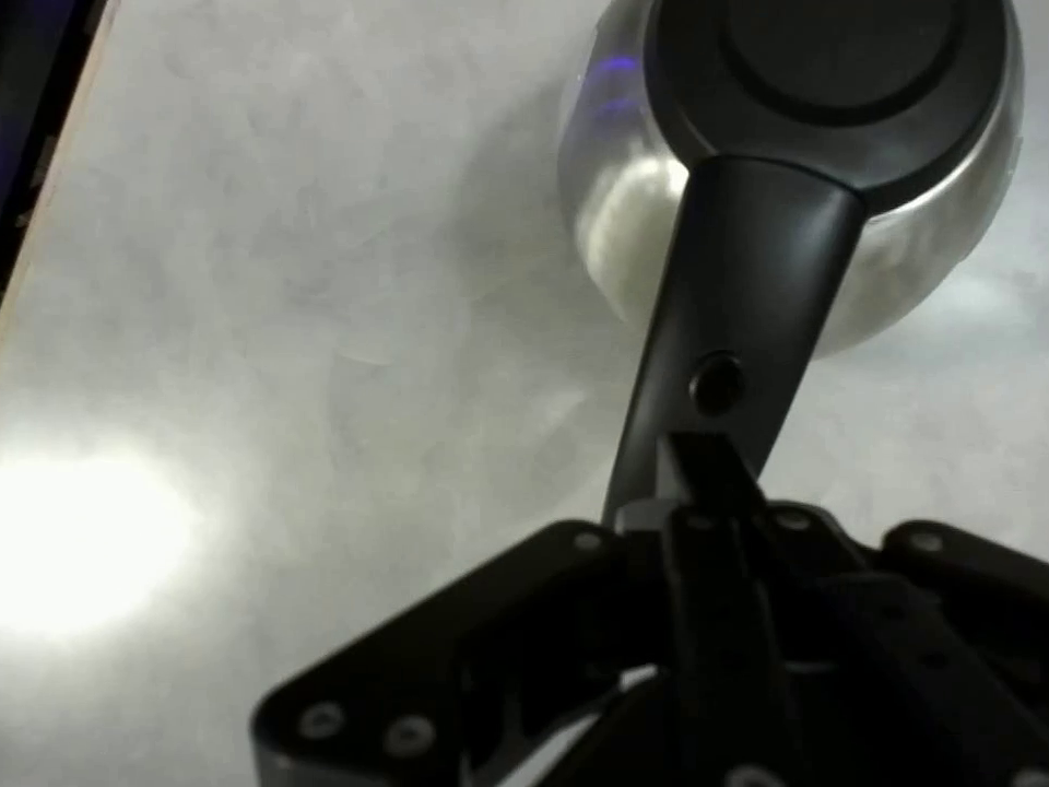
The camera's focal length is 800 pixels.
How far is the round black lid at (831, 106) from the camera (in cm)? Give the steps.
True span ≈ 7.9 cm
Endpoints: (652, 106), (992, 106)
Span in pixels = 992 − 652 = 340 px
Depth = focal length × true span / span in pixels = 800 × 7.9 / 340 = 18.6 cm
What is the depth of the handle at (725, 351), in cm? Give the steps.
True span ≈ 3.8 cm
Endpoints: (649, 332), (803, 372)
Span in pixels = √((803 − 649)² + (372 − 332)²) = 159 px
Depth = focal length × true span / span in pixels = 800 × 3.8 / 159 = 19.1 cm
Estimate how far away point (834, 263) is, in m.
0.19
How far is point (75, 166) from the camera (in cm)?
44.9
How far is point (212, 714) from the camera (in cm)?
46.8
